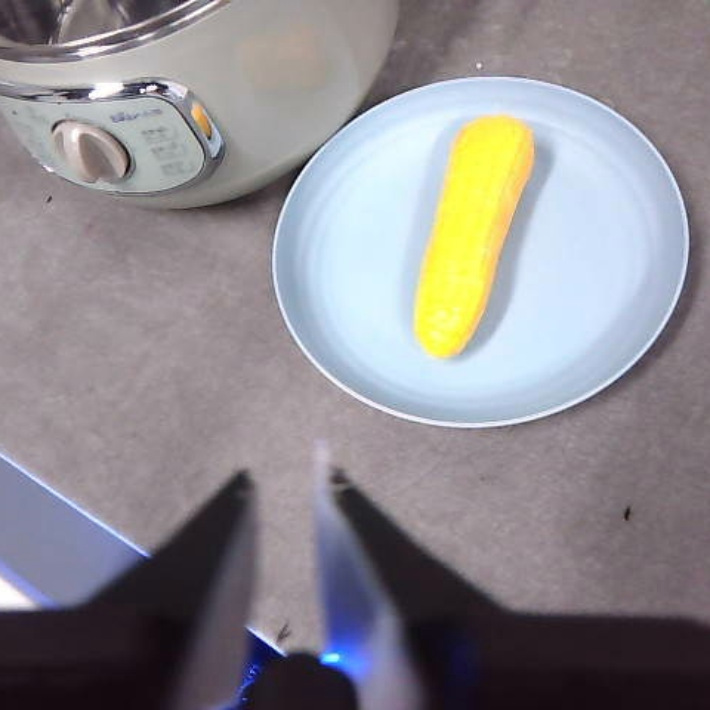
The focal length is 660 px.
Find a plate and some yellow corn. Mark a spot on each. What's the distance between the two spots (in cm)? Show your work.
Plate: at (595, 255), depth: about 33.5 cm
Yellow corn: at (493, 148), depth: about 33.3 cm
Difference in the image plane: about 7.4 cm
Depth difference = 33.5 - 33.3 = 0.2 cm
Distance = sqrt(difference in the image plane^2 + depth difference^2) = sqrt(7.4^2 + 0.2^2) = 7.4 cm
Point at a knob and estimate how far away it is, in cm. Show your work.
Pixel: (92, 154)
Opposite edges: (65, 121), (116, 180)
Size in pixels = sqrt((116 - 65)^2 + (180 - 121)^2) = 78 px
True size: about 3.8 cm
Depth = focal length * true size / size in pixels = 660 * 3.8 / 78 = 32.2 cm
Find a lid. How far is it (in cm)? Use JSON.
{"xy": [19, 30], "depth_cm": 36.9}
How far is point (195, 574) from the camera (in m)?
0.09
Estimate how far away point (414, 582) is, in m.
0.09
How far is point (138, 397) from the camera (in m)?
0.37
